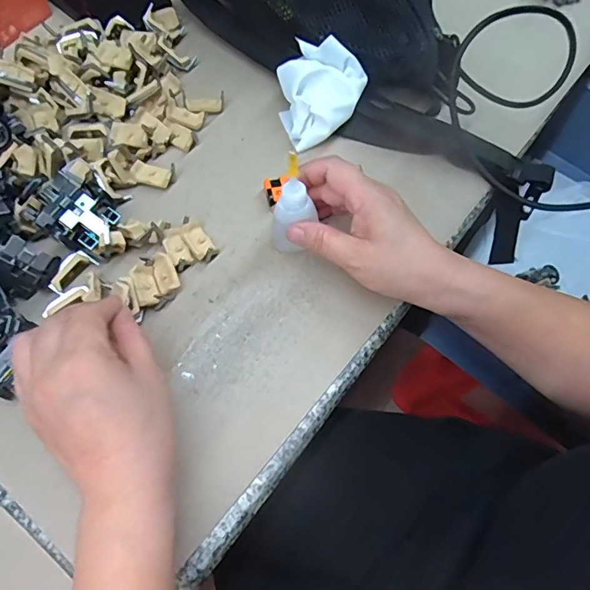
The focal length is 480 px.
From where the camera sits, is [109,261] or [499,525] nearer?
[499,525]

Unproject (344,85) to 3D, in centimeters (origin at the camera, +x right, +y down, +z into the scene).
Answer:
(4.0, -17.2, 39.5)

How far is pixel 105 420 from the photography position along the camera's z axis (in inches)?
9.42

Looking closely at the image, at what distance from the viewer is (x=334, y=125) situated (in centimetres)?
40.1

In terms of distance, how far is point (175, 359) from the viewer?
0.334m

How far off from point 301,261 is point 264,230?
1.56 inches

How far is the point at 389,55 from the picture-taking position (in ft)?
1.294

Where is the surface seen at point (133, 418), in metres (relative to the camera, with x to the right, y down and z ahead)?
(-0.083, 0.064, 0.248)

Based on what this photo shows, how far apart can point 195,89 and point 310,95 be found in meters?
0.119

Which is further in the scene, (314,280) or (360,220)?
(314,280)

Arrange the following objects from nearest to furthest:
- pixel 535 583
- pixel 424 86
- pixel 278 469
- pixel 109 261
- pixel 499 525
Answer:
pixel 535 583 < pixel 499 525 < pixel 278 469 < pixel 109 261 < pixel 424 86

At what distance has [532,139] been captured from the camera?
1.415ft

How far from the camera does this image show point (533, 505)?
0.250 m

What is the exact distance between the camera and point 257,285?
360mm

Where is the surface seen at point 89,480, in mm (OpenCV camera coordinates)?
(-104, 94, 243)

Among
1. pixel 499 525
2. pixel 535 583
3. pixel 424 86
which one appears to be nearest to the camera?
pixel 535 583

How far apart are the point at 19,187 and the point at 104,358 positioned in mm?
198

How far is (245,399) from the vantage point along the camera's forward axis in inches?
12.87

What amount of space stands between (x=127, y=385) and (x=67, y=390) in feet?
0.096

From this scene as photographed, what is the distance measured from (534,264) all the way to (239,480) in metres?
0.532

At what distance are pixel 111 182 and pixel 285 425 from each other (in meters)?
0.233

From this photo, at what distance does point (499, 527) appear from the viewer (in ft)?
0.884

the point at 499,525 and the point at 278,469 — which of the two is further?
the point at 278,469
